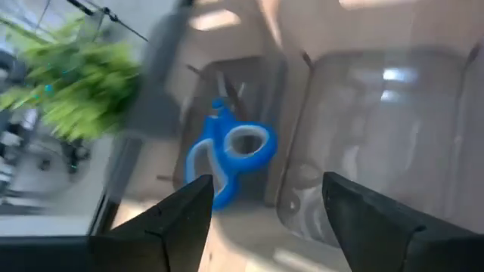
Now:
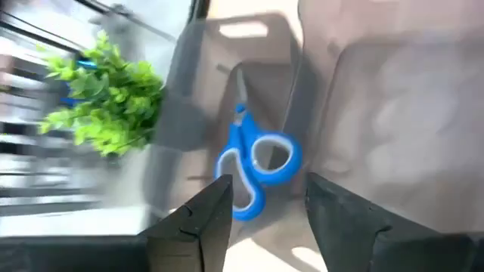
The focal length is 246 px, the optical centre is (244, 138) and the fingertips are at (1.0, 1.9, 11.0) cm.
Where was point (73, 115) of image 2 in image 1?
[39, 94]
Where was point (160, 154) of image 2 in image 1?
[127, 142]
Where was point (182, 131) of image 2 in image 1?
[154, 122]
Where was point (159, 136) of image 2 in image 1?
[129, 124]
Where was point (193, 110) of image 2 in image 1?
[166, 100]
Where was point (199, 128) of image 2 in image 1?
[171, 120]
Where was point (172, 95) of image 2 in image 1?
[146, 85]
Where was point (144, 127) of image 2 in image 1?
[116, 112]
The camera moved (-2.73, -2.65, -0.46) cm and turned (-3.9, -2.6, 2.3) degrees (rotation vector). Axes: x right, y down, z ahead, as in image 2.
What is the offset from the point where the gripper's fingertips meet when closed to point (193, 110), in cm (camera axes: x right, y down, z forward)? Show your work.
Same point in image 1: (166, 100)
Lens distortion: small
With the camera's turn undone = (166, 100) rotated by (3.9, 2.6, -2.3) degrees = (175, 86)
Parallax in y = 86 − 110 = -24 px
Pixels from centre = 86 − 138 = -52 px
Depth = (focal length × move down − pixels from centre × move ahead) ÷ parallax = (246 × (-2.65) − (-52) × (-0.46)) ÷ (-24) = (-651.9 − 23.92) ÷ (-24) = -675.82 ÷ (-24) = 28.2 cm
Right of the camera = (x − centre x) × depth ÷ focal length = (193 − 244) × 28.2 ÷ 246 = -5.8 cm
Down from the camera = (y − centre y) × depth ÷ focal length = (110 − 138) × 28.2 ÷ 246 = -3.2 cm
Offset = (right, down, depth) − fingertips = (-5.8, -3.2, 28.2) − (1.0, 1.9, 11.0) = (-6.8, -5.1, 17.2) cm
Would the fingertips close on that exact spot? no
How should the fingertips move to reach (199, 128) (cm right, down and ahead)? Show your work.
Same point in image 1: (171, 120)
Lens distortion: small
With the camera's turn undone = (171, 120) rotated by (3.9, 2.6, -2.3) degrees = (182, 106)
Parallax in y = 106 − 128 = -22 px
Pixels from centre = 106 − 138 = -32 px
Depth = (focal length × move down − pixels from centre × move ahead) ÷ parallax = (246 × (-2.65) − (-32) × (-0.46)) ÷ (-22) = (-651.9 − 14.72) ÷ (-22) = -666.62 ÷ (-22) = 30.3 cm
Right of the camera = (x − centre x) × depth ÷ focal length = (199 − 244) × 30.3 ÷ 246 = -5.5 cm
Down from the camera = (y − centre y) × depth ÷ focal length = (128 − 138) × 30.3 ÷ 246 = -1.2 cm
Offset = (right, down, depth) − fingertips = (-5.5, -1.2, 30.3) − (1.0, 1.9, 11.0) = (-6.5, -3.1, 19.3) cm
Would the fingertips close on that exact spot? no
